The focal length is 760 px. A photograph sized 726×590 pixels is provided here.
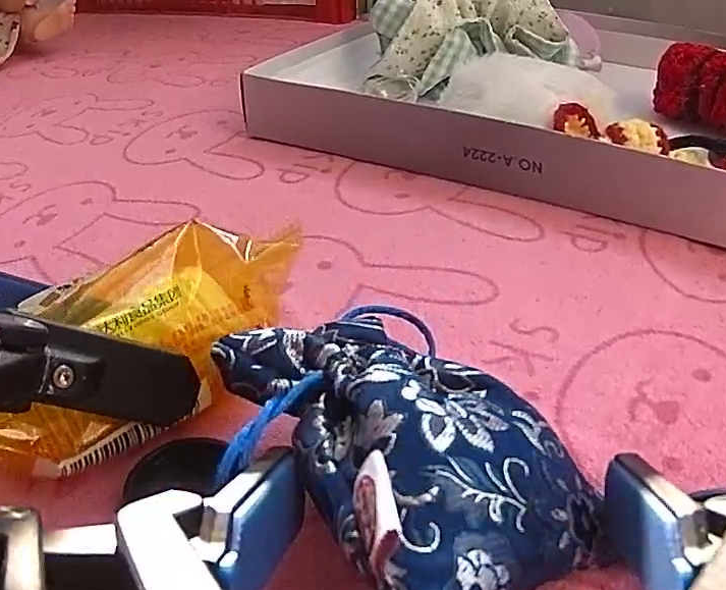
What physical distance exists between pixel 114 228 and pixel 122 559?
0.26 meters

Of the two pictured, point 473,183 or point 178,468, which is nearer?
point 178,468

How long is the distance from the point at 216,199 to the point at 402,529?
0.825 ft

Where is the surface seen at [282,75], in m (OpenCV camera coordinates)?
(-0.047, -0.121, 0.409)

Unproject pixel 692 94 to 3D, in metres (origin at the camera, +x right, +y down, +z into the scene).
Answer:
(0.174, -0.108, 0.367)

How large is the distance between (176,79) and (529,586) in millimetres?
466

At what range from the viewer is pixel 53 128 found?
17.70 inches

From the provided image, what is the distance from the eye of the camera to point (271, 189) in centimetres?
34.5

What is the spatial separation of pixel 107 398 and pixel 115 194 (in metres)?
0.21

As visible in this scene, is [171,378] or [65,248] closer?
[171,378]

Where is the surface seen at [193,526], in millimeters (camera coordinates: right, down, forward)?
(-24, 31, 98)

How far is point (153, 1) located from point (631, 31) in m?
0.50

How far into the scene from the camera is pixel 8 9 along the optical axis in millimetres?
600

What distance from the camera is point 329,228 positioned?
30.9 centimetres

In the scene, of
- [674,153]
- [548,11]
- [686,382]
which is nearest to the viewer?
[686,382]

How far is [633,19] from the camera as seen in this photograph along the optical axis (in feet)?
1.59

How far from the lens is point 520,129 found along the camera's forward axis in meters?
0.30

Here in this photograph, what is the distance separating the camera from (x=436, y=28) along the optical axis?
1.348 feet

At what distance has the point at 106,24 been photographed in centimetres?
71.0

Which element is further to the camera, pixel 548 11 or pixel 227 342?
pixel 548 11

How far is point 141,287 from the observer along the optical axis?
195mm

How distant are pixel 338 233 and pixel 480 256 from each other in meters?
0.06

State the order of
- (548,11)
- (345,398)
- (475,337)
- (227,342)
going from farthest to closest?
1. (548,11)
2. (475,337)
3. (227,342)
4. (345,398)
